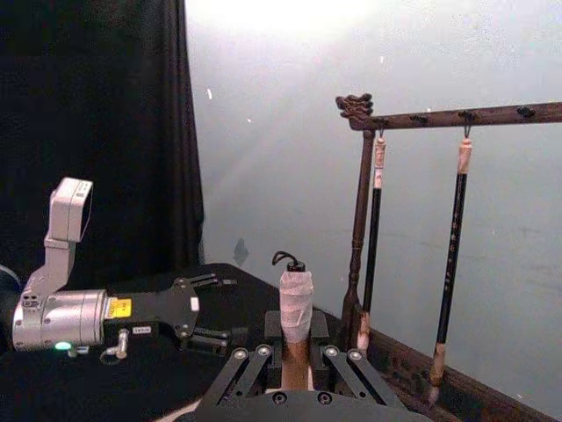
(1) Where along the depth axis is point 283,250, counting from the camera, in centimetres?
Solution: About 75.5 cm from the camera.
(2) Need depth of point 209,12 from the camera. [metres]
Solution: Approximately 0.879 m.
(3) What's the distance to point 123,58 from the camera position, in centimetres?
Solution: 89.3 cm from the camera.
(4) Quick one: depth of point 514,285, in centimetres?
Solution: I'd estimate 41.4 cm.
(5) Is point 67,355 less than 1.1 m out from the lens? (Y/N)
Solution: Y
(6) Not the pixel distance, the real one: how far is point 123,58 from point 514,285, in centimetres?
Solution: ~97.0 cm
